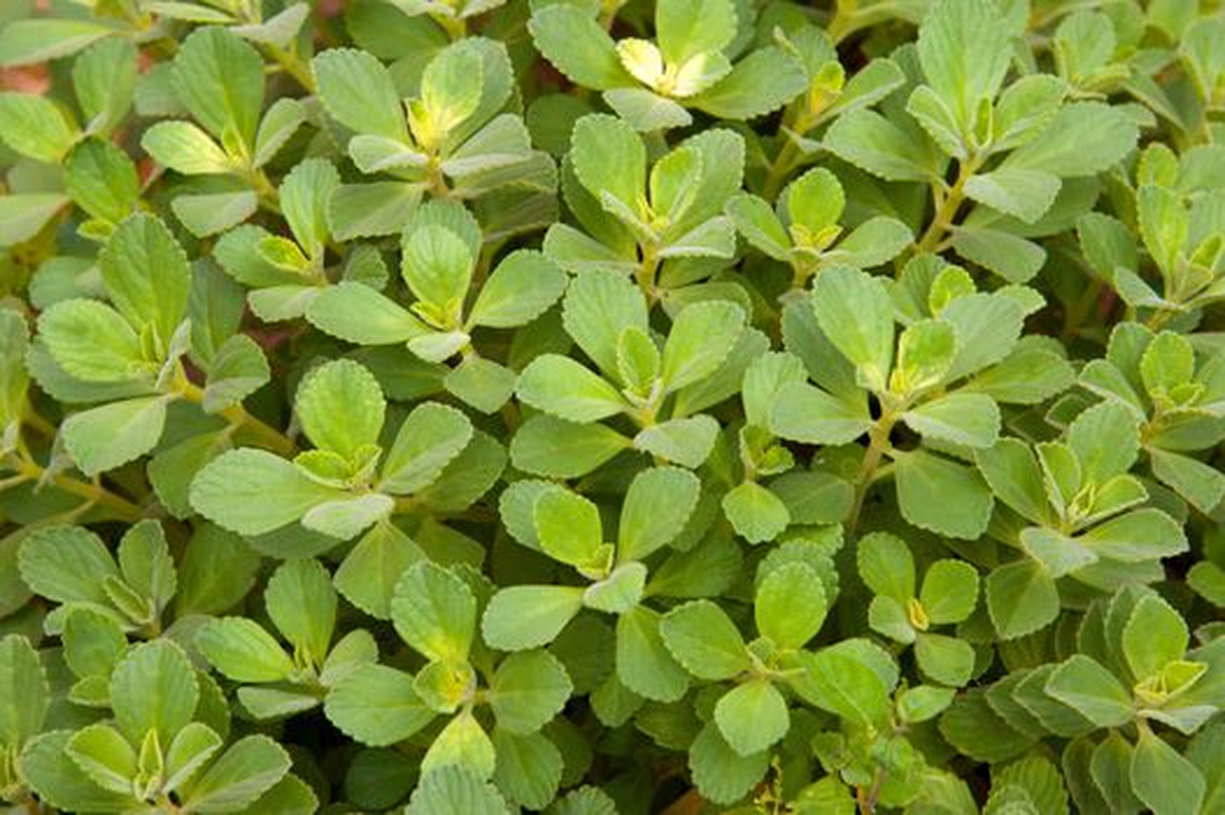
Operator: How wide does the hand have to open to take the green stem at (82, 490), in centimetres?
Robot: The real-world width of the green stem at (82, 490) is close to 0.4 cm.
Operator: open gripper how much for the green leaf at (252, 490), in centimetres?
Robot: A gripper closing on the green leaf at (252, 490) needs an opening of about 2.0 cm.
Operator: Longest side of the leaf pair at (334, 462) — how long, in centimetres?
Robot: Judging from the image, the leaf pair at (334, 462) is about 6.8 cm long.
Operator: What depth would a depth sensor at the camera report for the leaf pair at (334, 462), in centimetres?
Robot: The leaf pair at (334, 462) lies at roughly 54.7 cm from the camera.
Operator: how long is the green leaf at (252, 490)
Report lengths in centimetres.
Robot: At its longest, the green leaf at (252, 490) measures roughly 3.4 cm.
